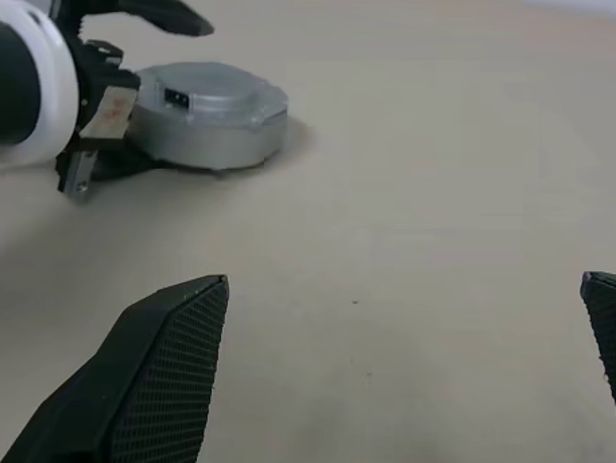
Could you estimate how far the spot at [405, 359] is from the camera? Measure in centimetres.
The depth is 18.8 centimetres.
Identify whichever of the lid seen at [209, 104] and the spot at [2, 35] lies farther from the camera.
Probably the lid seen at [209, 104].
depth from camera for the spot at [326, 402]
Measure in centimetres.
Looks like 17.4 centimetres.
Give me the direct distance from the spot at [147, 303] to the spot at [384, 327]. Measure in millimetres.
Around 135 millimetres, point to point.
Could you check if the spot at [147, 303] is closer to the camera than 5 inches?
Yes
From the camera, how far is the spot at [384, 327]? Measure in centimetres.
20.3 centimetres from the camera.
